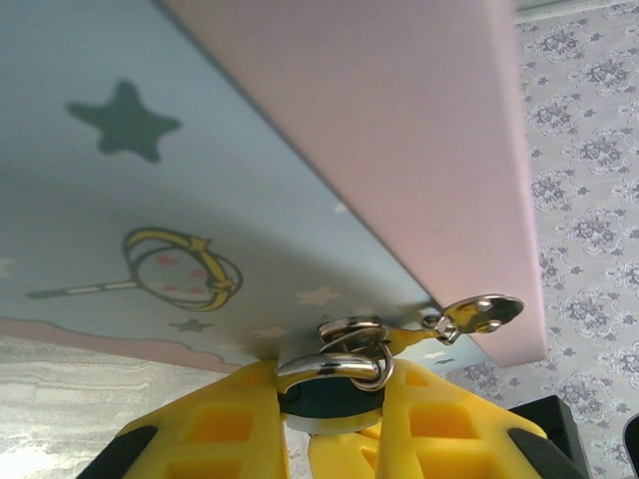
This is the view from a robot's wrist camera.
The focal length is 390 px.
How far does the spot at pixel (x=404, y=411) lie from the point of view of this shot?
(a) 37 millimetres
(b) 68 millimetres
(c) 20 millimetres
(b) 68 millimetres
Which is farther away in this picture, the spot at pixel (x=589, y=374) or the silvery shackle at (x=328, y=365)?
(a) the spot at pixel (x=589, y=374)
(b) the silvery shackle at (x=328, y=365)
(a) the spot at pixel (x=589, y=374)
Is the spot at pixel (x=490, y=244) further back in the scene than the spot at pixel (x=94, y=398)?
(a) Yes
(b) No
(b) No
Distance of the spot at pixel (x=395, y=405) from the lens?
(a) 148 millimetres
(b) 70 millimetres
(c) 214 millimetres
(d) 101 millimetres
(b) 70 millimetres
What distance separates the silvery shackle at (x=328, y=365) from the spot at pixel (x=589, y=374)?
(a) 582 millimetres
(b) 276 millimetres
(a) 582 millimetres
